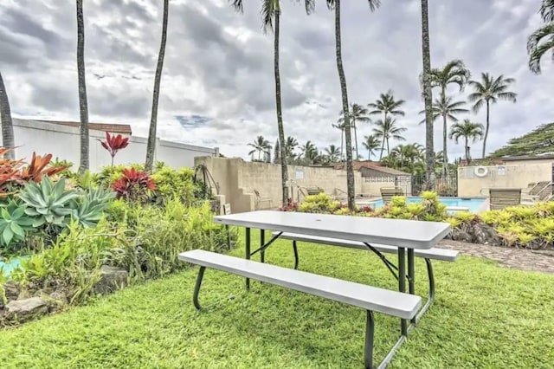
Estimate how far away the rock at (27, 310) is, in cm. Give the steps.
Opposite edges: (4, 313), (50, 306)
Real size ≈ 39.1 cm
Size in the image = √((50 - 4)² + (313 - 306)²) = 47 px
Focal length ≈ 280 px
Distance = focal length × real size / size in the image = 280 × 39.1 / 47 = 232.9 cm
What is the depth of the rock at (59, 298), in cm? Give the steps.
Opposite edges: (49, 296), (66, 296)
Real size ≈ 15.7 cm
Size in the image = 66 - 49 = 17 px
Distance = focal length × real size / size in the image = 280 × 15.7 / 17 = 258.6 cm
